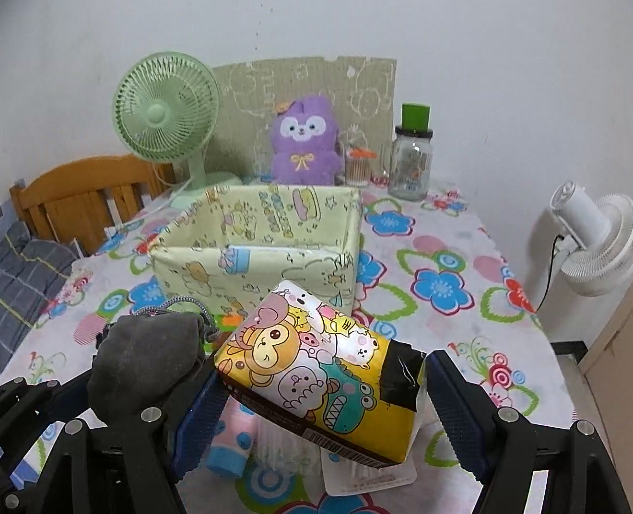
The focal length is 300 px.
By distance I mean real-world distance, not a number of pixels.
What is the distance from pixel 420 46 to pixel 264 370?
2.206 feet

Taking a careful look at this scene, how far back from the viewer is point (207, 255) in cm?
24.0

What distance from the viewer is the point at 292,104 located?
57.0 centimetres

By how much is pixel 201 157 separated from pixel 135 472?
625 mm

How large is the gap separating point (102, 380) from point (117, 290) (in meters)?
0.31

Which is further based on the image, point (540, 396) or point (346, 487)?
point (540, 396)

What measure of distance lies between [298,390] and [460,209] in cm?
53.7

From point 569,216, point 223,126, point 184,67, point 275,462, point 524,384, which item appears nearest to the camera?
point 275,462

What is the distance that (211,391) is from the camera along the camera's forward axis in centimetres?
8.6

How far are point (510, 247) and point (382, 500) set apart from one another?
79.2 cm

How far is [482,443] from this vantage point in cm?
5.7

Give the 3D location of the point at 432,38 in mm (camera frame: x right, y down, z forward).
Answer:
(238, -476, 468)

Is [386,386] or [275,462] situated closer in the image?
[386,386]

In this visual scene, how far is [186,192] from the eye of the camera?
0.59m

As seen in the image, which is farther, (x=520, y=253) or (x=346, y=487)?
(x=520, y=253)

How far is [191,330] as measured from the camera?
0.13 metres

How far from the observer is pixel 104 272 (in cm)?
39.5

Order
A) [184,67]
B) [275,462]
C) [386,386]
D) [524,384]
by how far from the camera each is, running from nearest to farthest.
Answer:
[386,386] < [275,462] < [524,384] < [184,67]

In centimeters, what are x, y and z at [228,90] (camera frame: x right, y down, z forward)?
(-20.9, -39.1, 59.1)

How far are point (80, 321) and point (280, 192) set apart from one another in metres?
0.33

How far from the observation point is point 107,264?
1.350 ft

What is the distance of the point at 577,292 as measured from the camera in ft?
1.65

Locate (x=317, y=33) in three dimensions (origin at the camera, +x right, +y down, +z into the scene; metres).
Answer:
(-0.005, -0.481, 0.501)
